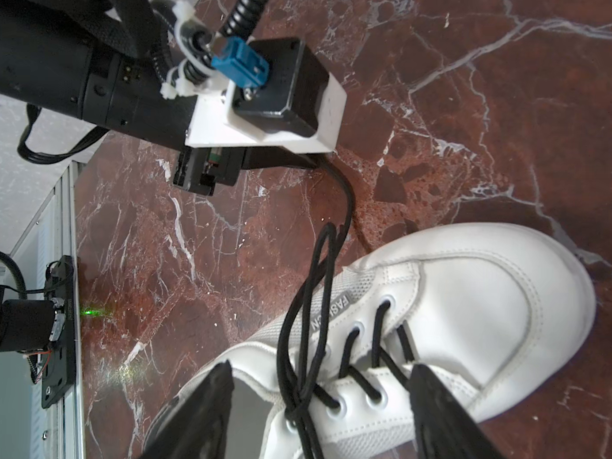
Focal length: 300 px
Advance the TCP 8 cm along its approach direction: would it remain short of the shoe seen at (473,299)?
Nope

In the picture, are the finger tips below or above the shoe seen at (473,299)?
Below

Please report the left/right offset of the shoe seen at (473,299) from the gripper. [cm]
Right 7.0 cm

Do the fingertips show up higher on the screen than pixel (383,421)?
Yep

